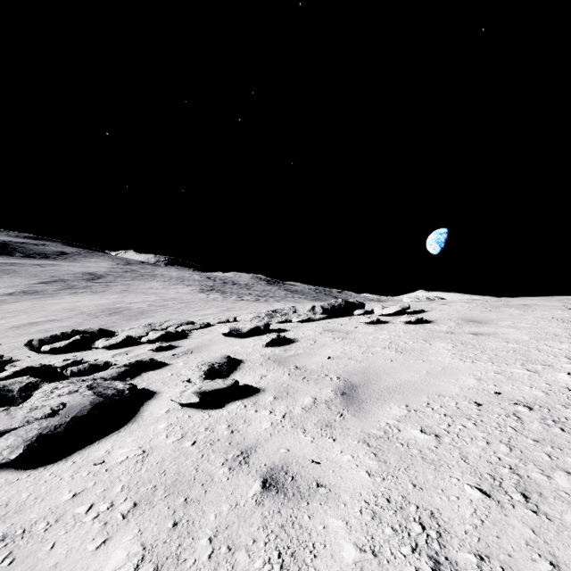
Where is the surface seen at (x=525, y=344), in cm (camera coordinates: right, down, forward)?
(312, 77, 371)

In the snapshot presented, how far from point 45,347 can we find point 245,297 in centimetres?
3030

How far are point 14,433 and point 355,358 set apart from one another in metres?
3.78

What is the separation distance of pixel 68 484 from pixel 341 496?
1945 millimetres

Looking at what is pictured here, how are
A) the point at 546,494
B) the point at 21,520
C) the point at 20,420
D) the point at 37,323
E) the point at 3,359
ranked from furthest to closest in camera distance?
1. the point at 37,323
2. the point at 3,359
3. the point at 20,420
4. the point at 21,520
5. the point at 546,494

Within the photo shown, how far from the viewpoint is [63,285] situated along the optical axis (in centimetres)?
3597

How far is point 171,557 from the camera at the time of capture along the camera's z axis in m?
1.38

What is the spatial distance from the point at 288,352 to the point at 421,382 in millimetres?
2388

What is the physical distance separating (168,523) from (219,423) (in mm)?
1100

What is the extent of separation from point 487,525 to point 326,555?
760 millimetres

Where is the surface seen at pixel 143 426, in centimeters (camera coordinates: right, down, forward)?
(-140, 140, 282)

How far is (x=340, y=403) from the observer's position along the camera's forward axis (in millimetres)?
2771

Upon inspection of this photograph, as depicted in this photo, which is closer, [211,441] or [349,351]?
[211,441]

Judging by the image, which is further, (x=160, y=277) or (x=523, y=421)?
(x=160, y=277)

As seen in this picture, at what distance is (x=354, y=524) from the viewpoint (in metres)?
1.43

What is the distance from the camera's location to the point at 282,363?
4.36 m

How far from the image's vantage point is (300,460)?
1.98 meters

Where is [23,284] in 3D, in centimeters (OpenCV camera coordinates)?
(-3101, -16, 3381)

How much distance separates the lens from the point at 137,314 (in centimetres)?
1711

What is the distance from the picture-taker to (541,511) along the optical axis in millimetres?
1361

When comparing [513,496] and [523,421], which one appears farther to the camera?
[523,421]

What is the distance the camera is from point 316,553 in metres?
1.31

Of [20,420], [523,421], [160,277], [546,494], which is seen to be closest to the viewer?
[546,494]
